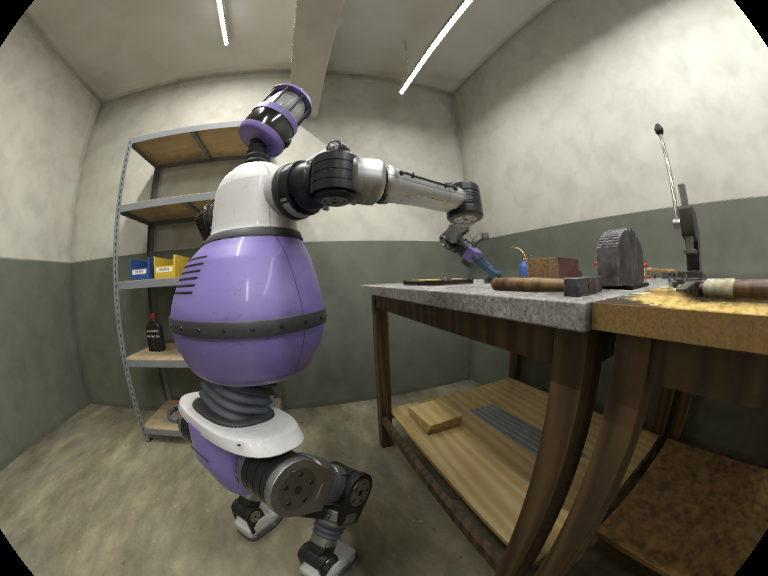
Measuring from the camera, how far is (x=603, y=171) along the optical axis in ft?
3.072

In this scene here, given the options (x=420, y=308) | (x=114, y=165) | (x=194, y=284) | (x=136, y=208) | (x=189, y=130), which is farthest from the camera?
(x=114, y=165)

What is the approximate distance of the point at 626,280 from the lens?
0.359 meters

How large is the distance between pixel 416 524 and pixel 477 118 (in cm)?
253.2

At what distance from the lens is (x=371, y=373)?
1894 mm

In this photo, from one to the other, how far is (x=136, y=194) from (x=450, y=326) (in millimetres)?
2199

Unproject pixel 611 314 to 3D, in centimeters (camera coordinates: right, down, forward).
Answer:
(24.5, 2.9, 22.2)

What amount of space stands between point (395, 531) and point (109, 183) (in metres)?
2.754

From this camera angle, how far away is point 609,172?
0.905m

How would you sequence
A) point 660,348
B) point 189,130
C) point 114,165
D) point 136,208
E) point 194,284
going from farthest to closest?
1. point 114,165
2. point 189,130
3. point 136,208
4. point 194,284
5. point 660,348

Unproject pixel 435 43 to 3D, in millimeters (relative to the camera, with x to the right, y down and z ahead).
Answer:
(277, -1317, 1036)

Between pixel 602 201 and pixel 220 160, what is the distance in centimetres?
229.5

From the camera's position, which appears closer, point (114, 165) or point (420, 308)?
point (420, 308)

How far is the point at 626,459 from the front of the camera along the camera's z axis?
21.8 centimetres

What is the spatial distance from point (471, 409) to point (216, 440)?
117.0 centimetres

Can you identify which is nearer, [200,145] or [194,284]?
[194,284]

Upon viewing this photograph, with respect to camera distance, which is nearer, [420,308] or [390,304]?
[420,308]

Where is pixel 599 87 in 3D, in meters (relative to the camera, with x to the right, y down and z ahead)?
(1.084, -1.008, 0.796)

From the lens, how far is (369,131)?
184.2 cm

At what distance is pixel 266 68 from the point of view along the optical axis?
59.93 inches

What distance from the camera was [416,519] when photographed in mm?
755

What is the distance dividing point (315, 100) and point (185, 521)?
235.9cm

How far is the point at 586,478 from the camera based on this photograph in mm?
260
